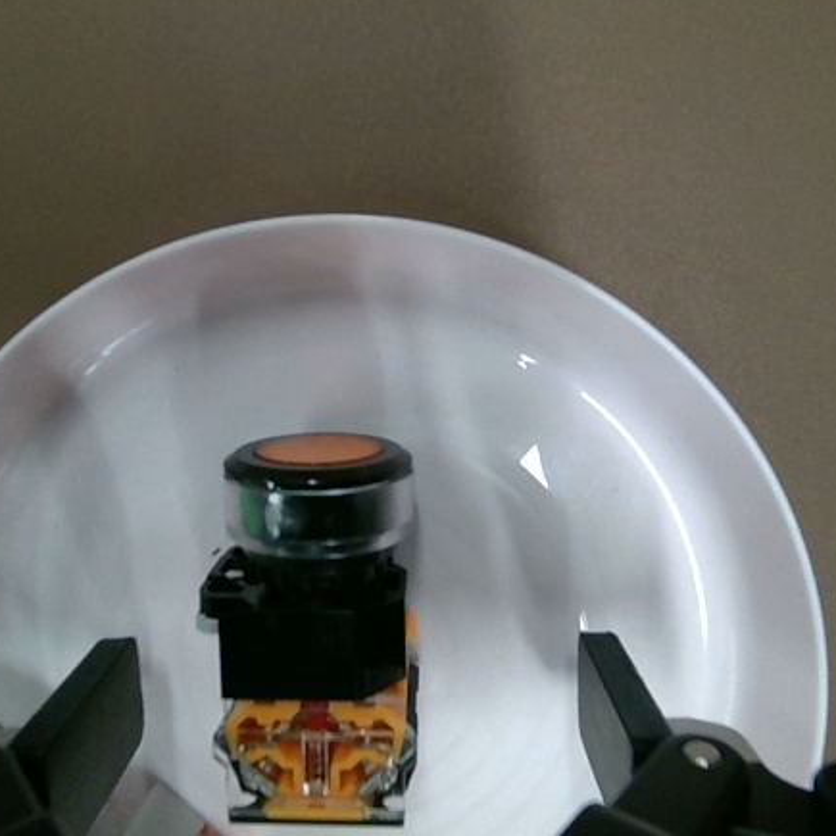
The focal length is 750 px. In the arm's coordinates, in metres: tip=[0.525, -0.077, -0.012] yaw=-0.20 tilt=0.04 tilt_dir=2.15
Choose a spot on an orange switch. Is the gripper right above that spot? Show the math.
Orange switch: pixel (312, 640)
Where the gripper would land: (359, 648)
Gap right in the image ≈ -0.004 m
Gap up in the image ≈ 0.016 m
Image right, in the arm's axes = (cos(yaw), sin(yaw)) = (cos(-0.20), sin(-0.20)) = (0.980, -0.199)
Image up, in the arm's axes = (-sin(yaw), cos(yaw)) = (0.199, 0.980)
Move = gap right · image right + gap up · image up = -0.004 · (0.980, -0.199) + 0.016 · (0.199, 0.980) = (-0.001, 0.016) m
New position = tip + move = (0.525, -0.077) + (-0.001, 0.016) = (0.524, -0.061) m
Length of the move = √((-0.001)² + 0.016²) = 0.016 m
Lined up (within 0.02 m)? 0.016 < 0.02, so yes
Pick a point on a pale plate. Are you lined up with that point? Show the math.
Pale plate: pixel (635, 471)
Where the gripper would land: (359, 648)
Gap right in the image ≈ 0.058 m
Gap up in the image ≈ 0.040 m
Image right, in the arm's axes = (cos(yaw), sin(yaw)) = (cos(-0.20), sin(-0.20)) = (0.980, -0.199)
Image up, in the arm's axes = (-sin(yaw), cos(yaw)) = (0.199, 0.980)
Move = gap right · image right + gap up · image up = 0.058 · (0.980, -0.199) + 0.040 · (0.199, 0.980) = (0.065, 0.028) m
New position = tip + move = (0.525, -0.077) + (0.065, 0.028) = (0.590, -0.049) m
Length of the move = √(0.065² + 0.028²) = 0.071 m
Lined up (within 0.02 m)? 0.071 ≥ 0.02, so no
